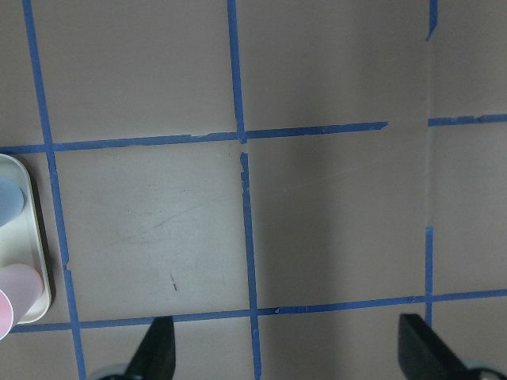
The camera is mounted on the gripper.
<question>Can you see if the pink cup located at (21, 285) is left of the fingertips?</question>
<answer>Yes</answer>
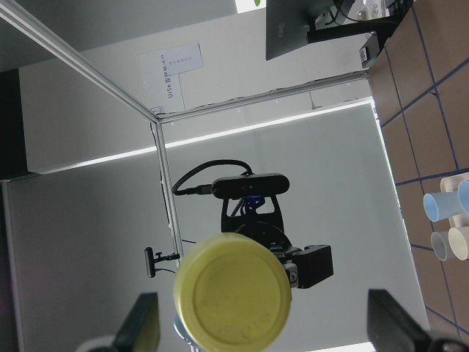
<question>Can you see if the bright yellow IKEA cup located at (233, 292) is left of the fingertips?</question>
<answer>Yes</answer>
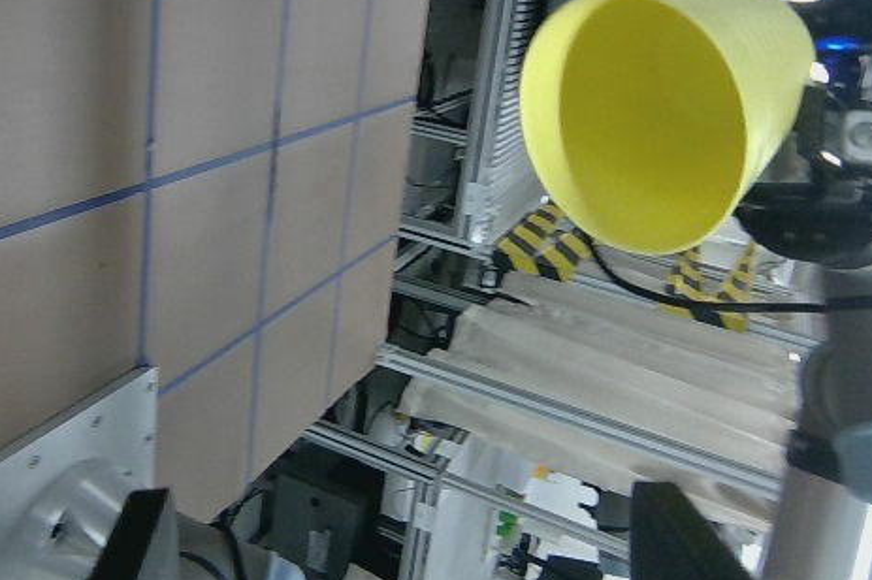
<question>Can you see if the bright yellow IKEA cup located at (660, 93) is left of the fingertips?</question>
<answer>No</answer>
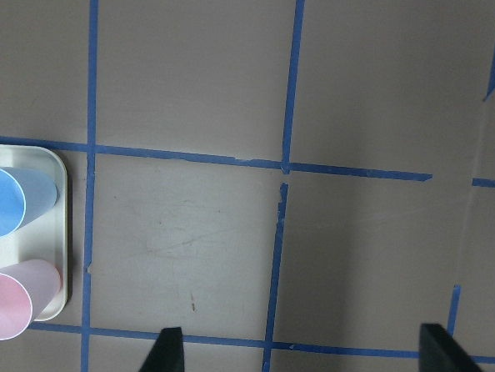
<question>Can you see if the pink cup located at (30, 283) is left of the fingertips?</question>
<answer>Yes</answer>
